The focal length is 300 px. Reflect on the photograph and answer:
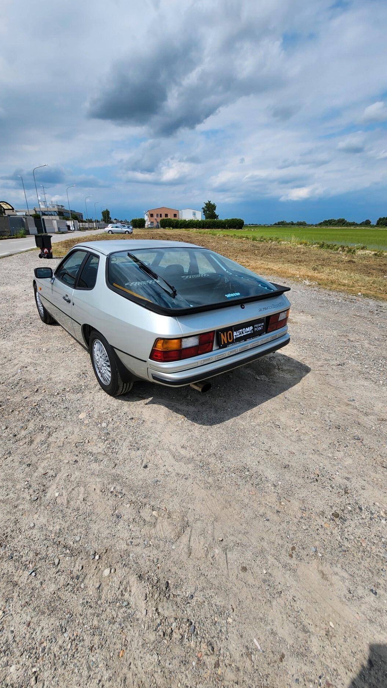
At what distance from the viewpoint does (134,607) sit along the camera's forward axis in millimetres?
1503

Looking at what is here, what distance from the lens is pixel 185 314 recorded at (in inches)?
94.0

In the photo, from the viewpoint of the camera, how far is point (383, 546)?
5.92 feet

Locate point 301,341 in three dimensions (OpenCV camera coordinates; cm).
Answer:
(172, -4, 485)

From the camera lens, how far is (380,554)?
176 cm

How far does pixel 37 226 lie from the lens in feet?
173

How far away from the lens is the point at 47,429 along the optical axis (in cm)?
274

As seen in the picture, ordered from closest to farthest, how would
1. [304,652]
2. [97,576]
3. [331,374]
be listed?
[304,652], [97,576], [331,374]

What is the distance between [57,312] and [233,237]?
32151 millimetres

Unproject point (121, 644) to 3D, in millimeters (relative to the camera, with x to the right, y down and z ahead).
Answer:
(-323, 1350, 1368)

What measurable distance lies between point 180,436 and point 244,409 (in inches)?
29.3

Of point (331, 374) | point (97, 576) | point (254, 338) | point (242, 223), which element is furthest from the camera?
point (242, 223)

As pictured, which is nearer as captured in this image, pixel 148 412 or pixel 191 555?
pixel 191 555

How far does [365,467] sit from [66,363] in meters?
3.46

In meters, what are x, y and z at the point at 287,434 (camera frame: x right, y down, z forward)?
(0.84, 0.80, 2.72)

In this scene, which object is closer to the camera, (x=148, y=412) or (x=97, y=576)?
(x=97, y=576)

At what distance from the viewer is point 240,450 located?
2519mm

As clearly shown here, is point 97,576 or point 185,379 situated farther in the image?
point 185,379

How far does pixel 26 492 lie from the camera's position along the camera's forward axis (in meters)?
2.12

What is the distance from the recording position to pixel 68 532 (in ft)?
6.09

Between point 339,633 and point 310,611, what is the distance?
0.14 m

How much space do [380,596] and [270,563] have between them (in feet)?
1.83

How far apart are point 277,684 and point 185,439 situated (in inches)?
61.1
